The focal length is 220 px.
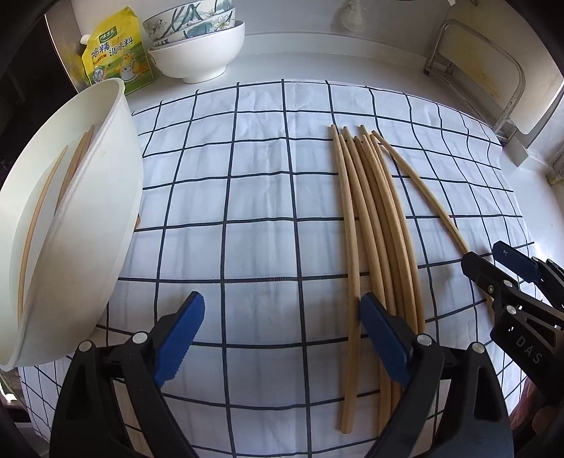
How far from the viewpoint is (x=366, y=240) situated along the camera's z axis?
13.2 centimetres

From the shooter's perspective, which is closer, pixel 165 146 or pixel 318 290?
pixel 318 290

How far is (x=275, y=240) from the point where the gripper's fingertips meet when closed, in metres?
0.033

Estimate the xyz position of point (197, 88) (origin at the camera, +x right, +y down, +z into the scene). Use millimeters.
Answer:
(-114, -200, 224)

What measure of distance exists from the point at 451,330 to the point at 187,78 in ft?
1.311

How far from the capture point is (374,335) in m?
0.090

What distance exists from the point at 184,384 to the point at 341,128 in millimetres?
237

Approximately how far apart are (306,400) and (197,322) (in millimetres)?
76

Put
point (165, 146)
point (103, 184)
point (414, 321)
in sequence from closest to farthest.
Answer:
point (103, 184)
point (414, 321)
point (165, 146)

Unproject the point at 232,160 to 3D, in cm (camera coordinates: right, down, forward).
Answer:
(-3.9, -6.1, 16.1)

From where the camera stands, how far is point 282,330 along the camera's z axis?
0.114 meters

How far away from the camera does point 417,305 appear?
0.371ft

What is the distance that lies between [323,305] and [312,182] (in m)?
0.086

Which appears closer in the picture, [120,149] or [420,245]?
[120,149]

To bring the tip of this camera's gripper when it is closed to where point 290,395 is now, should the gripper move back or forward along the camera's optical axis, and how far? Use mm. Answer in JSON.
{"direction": "back", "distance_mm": 32}

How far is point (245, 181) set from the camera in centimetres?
15.3

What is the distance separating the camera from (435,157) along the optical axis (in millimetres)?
171

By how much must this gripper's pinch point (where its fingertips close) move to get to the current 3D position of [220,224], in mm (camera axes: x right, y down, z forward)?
(-41, -43, 9)

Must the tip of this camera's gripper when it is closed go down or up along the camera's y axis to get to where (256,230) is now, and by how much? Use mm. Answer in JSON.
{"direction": "up", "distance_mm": 38}

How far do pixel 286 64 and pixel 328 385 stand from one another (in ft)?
1.225

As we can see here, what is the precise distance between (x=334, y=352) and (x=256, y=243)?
81 mm

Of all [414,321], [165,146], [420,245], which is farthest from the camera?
[165,146]

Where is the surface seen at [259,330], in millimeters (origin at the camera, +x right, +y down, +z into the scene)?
(-13, 53, 114)

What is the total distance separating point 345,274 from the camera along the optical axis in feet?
0.416

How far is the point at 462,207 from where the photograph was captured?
0.147 m

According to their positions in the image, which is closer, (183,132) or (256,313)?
(256,313)

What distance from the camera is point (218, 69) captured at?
216 mm
